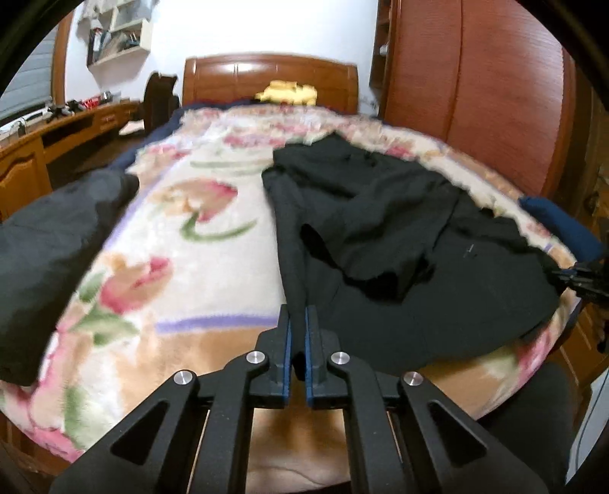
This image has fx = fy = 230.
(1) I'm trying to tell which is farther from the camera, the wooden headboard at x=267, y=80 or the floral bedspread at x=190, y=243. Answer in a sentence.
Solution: Checking the wooden headboard at x=267, y=80 against the floral bedspread at x=190, y=243, the farther from the camera turns out to be the wooden headboard.
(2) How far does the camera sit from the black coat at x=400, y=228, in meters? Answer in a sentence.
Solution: The black coat at x=400, y=228 appears at a camera distance of 0.253 m.
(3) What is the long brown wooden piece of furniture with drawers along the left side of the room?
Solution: It is a desk.
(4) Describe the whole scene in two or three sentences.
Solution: A bedroom is seen from a gripper's camera, with a bed that has a floral cover and a wooden headboard. A dark garment is spread on the bed, and a second gripper is partly visible at the right edge. A wooden desk stands on the left and a tall piece of reddish-brown wooden furniture is on the right.
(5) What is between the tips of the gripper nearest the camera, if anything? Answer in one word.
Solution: Fabric
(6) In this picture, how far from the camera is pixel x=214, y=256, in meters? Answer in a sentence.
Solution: Along the camera's viewing axis, pixel x=214, y=256 is 0.227 m out.
